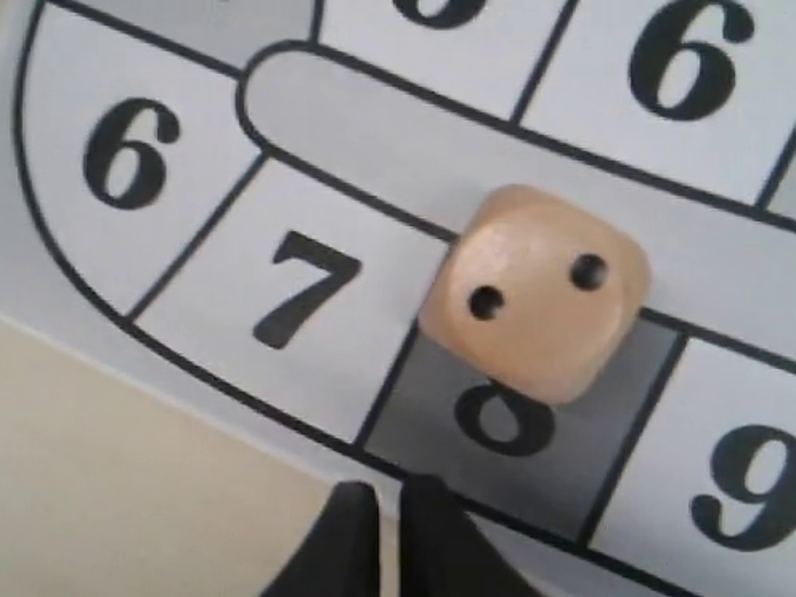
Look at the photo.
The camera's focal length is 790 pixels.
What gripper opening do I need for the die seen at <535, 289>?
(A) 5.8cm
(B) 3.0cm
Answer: (B) 3.0cm
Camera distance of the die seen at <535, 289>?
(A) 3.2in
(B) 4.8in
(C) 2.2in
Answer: (B) 4.8in
